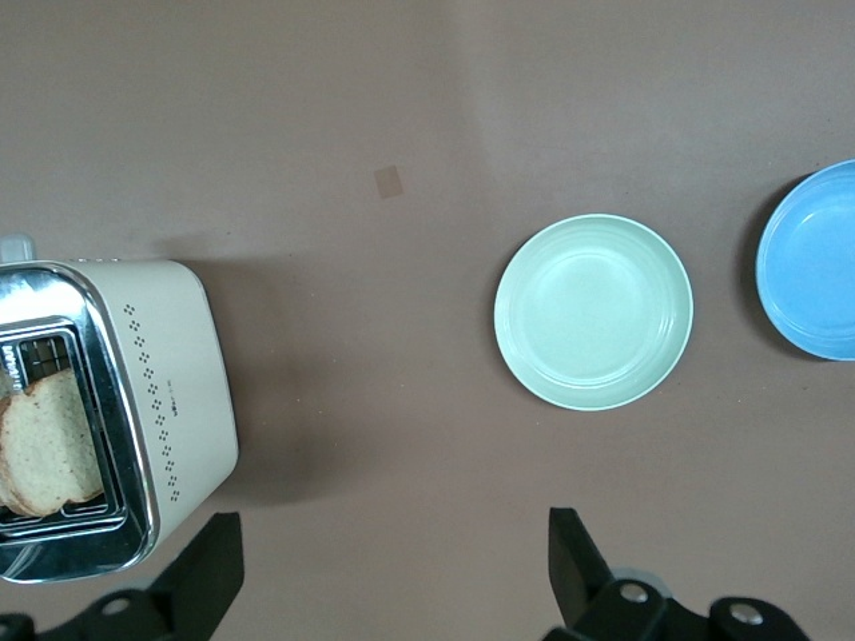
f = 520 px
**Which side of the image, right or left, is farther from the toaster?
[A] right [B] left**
A

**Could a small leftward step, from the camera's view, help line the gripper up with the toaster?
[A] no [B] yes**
B

